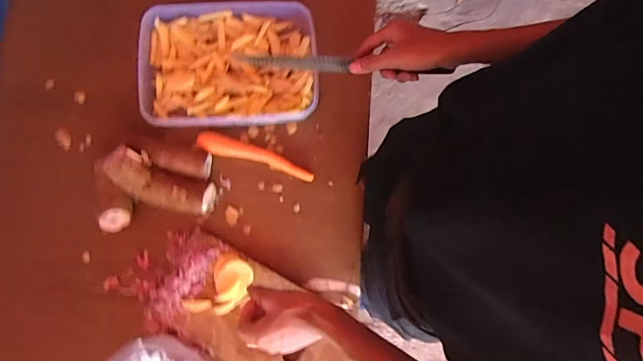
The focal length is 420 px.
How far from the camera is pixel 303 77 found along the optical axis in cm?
66.3

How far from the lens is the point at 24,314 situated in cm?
61.7

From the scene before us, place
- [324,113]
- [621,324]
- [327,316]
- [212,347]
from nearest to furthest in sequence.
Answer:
[621,324] → [327,316] → [212,347] → [324,113]

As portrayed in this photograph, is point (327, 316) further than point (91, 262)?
No

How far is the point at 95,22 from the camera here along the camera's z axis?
0.72 meters

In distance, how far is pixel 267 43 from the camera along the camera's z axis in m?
0.68

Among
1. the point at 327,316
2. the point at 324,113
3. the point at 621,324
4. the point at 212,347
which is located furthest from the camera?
the point at 324,113

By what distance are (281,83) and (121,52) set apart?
11.72 inches

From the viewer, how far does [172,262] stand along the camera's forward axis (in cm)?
64.2

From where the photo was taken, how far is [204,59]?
0.68 metres

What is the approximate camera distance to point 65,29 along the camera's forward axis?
714mm

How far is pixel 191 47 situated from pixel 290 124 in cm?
21.2

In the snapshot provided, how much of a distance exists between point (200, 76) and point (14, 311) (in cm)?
43.3

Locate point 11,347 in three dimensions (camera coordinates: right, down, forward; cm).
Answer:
(-44.3, 23.8, 61.7)

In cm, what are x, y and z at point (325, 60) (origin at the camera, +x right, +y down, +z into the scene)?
(0.6, -16.2, 56.0)

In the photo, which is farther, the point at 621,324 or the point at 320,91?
the point at 320,91

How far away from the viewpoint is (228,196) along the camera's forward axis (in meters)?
0.66

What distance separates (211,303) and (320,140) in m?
0.30

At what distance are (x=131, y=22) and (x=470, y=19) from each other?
1.28 metres

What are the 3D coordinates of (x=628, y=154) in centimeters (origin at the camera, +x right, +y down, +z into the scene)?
(21.8, -1.8, 29.3)

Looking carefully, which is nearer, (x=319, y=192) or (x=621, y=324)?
(x=621, y=324)

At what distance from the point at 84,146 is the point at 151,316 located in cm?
28.4

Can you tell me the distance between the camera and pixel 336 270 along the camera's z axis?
65.6 centimetres
